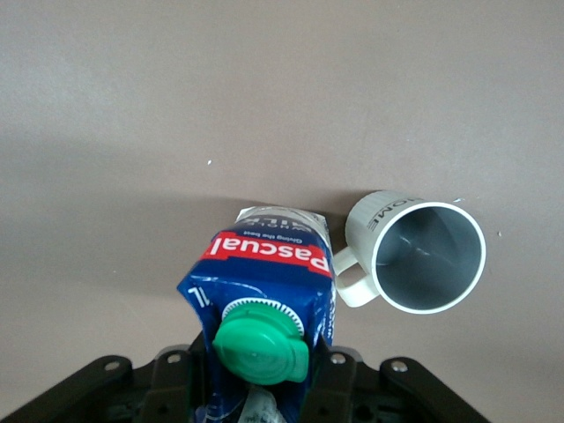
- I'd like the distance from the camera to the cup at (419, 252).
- 31.1 cm.
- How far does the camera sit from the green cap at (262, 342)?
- 11.8 cm.
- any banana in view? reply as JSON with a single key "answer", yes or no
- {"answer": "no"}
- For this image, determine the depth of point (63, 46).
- 28.4 cm.
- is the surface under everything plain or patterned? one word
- Plain
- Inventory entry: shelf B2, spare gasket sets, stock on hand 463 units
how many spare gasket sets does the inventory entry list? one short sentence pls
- The entry lists 463 units on hand.
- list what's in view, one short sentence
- There's a blue Pascual carton with a green cap, a white mug and black gripper fingers.
